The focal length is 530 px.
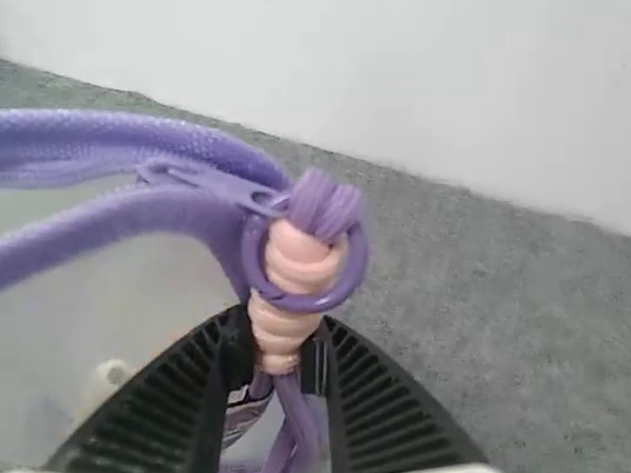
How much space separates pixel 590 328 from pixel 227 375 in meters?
0.335

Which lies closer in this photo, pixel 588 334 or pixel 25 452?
pixel 25 452

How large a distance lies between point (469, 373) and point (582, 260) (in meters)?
0.157

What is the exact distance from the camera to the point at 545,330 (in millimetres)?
369

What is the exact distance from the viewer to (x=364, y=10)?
405 mm

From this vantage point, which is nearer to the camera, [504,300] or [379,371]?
[379,371]

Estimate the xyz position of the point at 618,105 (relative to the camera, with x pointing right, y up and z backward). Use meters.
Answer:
(0.223, 0.097, -0.391)

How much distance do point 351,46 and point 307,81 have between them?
0.167 ft

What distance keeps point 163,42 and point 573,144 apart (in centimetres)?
36.1

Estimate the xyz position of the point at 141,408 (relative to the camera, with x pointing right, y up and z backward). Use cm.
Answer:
(-3.0, -3.0, -9.2)

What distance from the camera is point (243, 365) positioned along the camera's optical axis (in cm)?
12.2

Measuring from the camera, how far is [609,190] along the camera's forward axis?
434 millimetres

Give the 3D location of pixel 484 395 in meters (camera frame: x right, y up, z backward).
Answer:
(0.103, -0.097, -0.328)

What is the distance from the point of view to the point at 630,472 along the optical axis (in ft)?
0.996

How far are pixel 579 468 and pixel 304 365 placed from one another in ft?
0.836

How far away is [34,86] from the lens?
50.6 cm

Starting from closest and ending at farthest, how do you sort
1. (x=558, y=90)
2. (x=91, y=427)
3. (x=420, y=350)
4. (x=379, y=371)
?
(x=91, y=427), (x=379, y=371), (x=420, y=350), (x=558, y=90)

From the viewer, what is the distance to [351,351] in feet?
0.376

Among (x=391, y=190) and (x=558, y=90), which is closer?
(x=558, y=90)

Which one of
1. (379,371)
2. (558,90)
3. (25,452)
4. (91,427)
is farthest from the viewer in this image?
(558,90)

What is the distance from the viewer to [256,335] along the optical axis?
123mm

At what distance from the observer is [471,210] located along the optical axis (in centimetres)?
45.0

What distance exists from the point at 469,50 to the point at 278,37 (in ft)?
0.507
